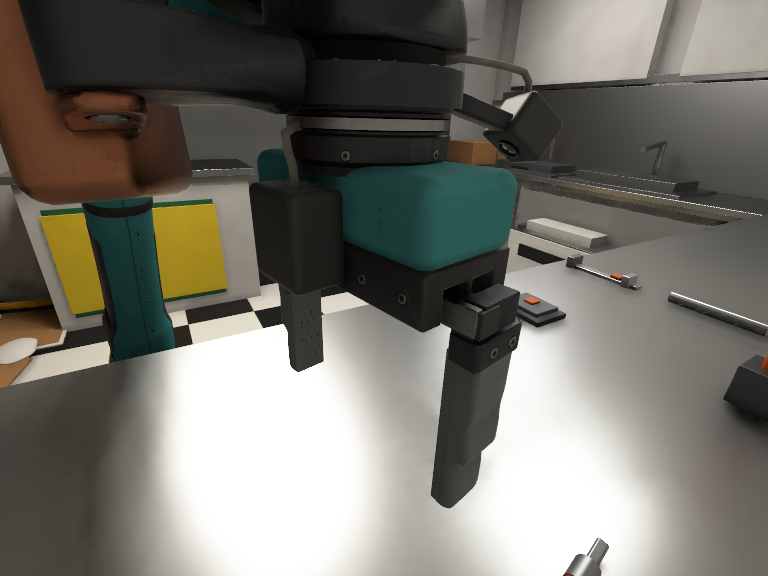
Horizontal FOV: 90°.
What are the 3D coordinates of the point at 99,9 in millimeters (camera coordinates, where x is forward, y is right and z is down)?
(82, -61, -60)

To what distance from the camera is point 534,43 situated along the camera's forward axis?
3221 mm

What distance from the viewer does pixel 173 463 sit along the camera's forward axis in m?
0.354

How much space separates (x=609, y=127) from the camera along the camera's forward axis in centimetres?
274.6

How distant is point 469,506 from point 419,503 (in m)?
0.042

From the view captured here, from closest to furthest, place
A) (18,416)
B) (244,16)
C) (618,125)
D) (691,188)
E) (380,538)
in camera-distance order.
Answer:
1. (244,16)
2. (380,538)
3. (18,416)
4. (691,188)
5. (618,125)

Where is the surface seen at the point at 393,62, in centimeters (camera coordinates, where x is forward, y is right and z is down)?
(11.1, 0.3, -6.5)

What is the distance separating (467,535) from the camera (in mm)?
300

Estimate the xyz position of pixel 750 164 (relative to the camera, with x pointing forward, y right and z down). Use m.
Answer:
(2.134, 2.039, -0.687)

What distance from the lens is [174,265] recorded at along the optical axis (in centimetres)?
242.0

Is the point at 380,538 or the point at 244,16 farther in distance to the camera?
the point at 380,538

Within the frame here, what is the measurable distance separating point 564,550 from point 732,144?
2.834 meters

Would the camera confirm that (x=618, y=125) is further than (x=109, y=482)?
Yes

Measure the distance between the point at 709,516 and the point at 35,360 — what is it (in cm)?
270.4

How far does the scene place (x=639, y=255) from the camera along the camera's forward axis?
954mm

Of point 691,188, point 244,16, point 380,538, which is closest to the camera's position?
point 244,16

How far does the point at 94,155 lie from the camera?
0.113 metres

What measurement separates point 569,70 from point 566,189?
1.259 metres

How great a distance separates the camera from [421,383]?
0.471m

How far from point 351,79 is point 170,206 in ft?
8.407

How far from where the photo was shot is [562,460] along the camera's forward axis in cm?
36.9

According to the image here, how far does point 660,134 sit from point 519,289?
99.23 inches

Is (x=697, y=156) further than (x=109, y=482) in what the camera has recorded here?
Yes
